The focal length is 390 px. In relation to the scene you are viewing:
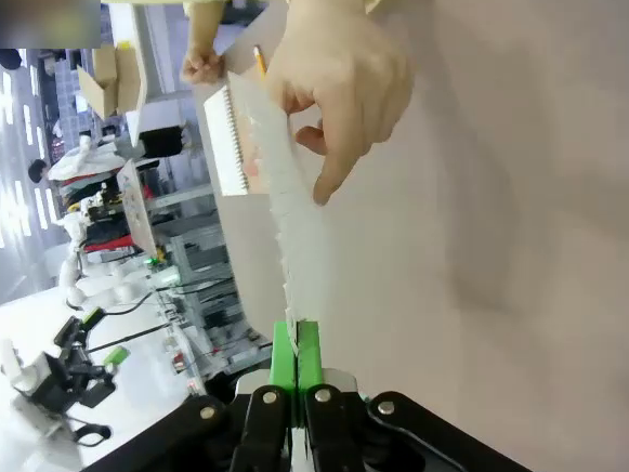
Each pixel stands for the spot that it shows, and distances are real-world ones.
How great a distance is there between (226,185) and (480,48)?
62.1 cm

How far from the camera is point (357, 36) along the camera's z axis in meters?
0.22

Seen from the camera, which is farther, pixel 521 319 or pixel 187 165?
pixel 187 165

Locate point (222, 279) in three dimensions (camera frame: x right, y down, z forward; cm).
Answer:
(-59.4, 28.4, 248.8)

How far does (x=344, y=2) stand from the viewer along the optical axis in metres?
0.23

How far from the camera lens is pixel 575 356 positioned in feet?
0.88

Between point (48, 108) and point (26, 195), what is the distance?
1140 mm

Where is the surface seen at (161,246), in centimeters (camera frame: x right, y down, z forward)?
(-104.8, 7.0, 256.7)

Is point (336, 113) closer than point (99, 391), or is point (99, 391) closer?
point (336, 113)

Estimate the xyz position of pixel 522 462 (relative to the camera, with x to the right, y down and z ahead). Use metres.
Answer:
(0.227, 0.245, 0.334)

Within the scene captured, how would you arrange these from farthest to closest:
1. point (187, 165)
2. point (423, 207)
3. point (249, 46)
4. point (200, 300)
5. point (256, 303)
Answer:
1. point (187, 165)
2. point (200, 300)
3. point (256, 303)
4. point (249, 46)
5. point (423, 207)

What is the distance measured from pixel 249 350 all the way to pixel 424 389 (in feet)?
8.99

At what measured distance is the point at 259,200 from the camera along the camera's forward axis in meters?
0.70

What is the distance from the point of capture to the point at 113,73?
150.1 cm

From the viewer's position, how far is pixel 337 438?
0.08 m

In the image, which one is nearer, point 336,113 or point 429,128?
point 336,113

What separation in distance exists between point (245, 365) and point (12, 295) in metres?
3.12

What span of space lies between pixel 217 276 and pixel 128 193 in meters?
0.93

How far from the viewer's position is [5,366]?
40.8 centimetres

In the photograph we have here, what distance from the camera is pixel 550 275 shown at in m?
0.28

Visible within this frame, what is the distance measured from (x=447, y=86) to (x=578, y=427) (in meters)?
0.33

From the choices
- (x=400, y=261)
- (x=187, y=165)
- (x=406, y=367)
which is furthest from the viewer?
(x=187, y=165)

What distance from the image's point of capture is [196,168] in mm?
3687
